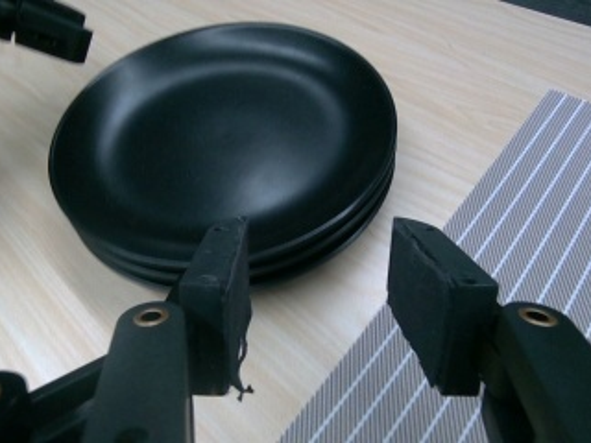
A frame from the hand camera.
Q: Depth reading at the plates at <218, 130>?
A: 287 mm
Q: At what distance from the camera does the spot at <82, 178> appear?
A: 247 mm
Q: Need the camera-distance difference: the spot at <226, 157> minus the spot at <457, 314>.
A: 201 mm
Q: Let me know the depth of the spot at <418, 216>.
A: 255 mm
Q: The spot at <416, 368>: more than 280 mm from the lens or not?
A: no
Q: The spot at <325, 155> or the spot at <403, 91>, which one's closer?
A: the spot at <325, 155>
